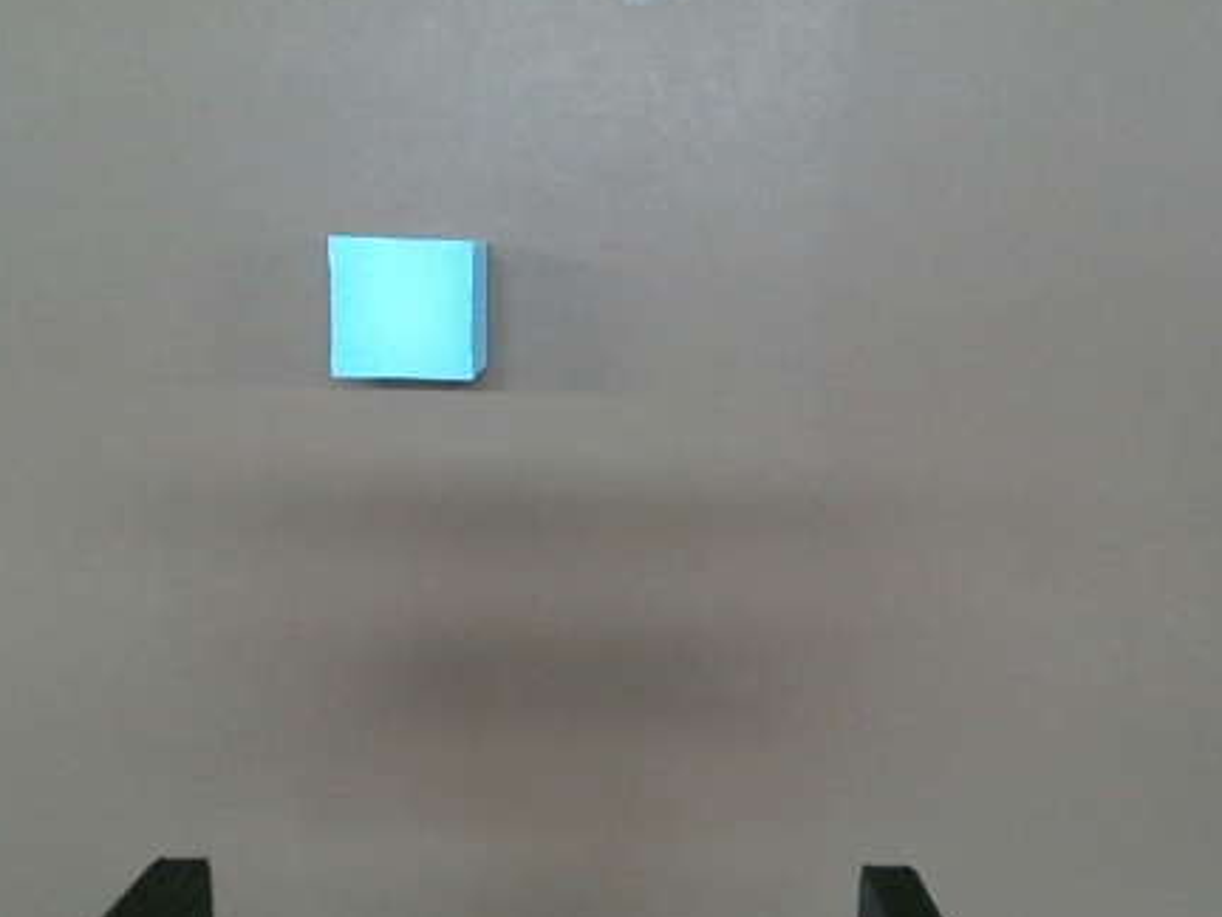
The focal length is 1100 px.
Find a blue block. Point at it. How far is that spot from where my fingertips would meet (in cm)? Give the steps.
Where the fingertips would meet: pixel (539, 885), depth ~ 16.4 cm
Blue block: pixel (408, 295), depth ~ 48.3 cm
Forward = object depth - fingertip depth = 48.3 - 16.4 = 31.9 cm
Right of the fingertips ~ -7.8 cm
Down from the fingertips ~ -13.9 cm
Distance = sqrt(forward**2 + right**2 + down**2) = sqrt(31.9**2 + (-7.8)**2 + (-13.9)**2) = 35.7 cm
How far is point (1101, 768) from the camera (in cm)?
58.1
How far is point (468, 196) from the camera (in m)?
0.510
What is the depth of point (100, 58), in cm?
49.3
